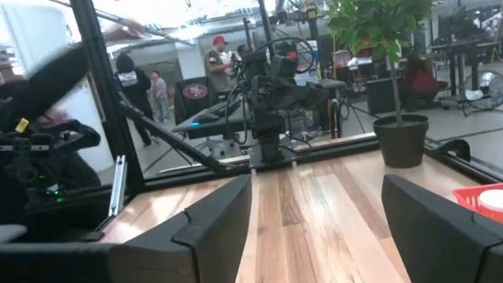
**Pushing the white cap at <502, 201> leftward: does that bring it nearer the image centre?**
yes

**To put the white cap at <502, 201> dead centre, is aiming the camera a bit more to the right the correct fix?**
yes

